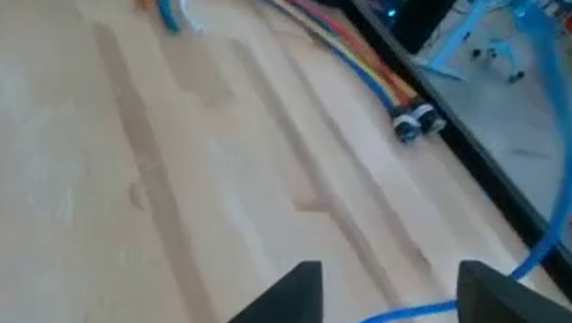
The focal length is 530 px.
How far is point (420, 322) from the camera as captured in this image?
0.287m

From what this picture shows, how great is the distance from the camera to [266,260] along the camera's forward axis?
267 millimetres

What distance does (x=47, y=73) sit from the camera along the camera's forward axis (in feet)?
0.965

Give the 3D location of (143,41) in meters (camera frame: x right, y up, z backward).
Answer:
(-0.094, 0.080, -0.365)

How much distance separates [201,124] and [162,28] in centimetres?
10.3

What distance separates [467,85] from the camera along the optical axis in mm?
3642

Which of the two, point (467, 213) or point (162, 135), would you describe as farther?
point (467, 213)

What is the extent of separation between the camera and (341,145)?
39.3cm

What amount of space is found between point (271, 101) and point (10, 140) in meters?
0.185

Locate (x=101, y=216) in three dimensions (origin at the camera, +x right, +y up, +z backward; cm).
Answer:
(-8.1, -2.5, -24.0)

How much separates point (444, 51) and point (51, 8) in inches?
133.32

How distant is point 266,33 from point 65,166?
10.46 inches

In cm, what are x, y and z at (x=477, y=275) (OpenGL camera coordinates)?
(3.4, -2.0, -8.7)

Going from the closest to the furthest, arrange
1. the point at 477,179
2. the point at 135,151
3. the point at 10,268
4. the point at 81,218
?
1. the point at 10,268
2. the point at 81,218
3. the point at 135,151
4. the point at 477,179

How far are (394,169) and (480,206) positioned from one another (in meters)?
0.091

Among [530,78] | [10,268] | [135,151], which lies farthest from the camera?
[530,78]

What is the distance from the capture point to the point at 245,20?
47.4 centimetres

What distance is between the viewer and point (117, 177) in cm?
26.3

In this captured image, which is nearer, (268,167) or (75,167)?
(75,167)

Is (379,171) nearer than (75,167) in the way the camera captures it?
No

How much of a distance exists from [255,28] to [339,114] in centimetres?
11.1

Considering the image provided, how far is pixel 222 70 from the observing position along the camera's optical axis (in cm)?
39.0

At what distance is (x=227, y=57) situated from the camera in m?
0.407
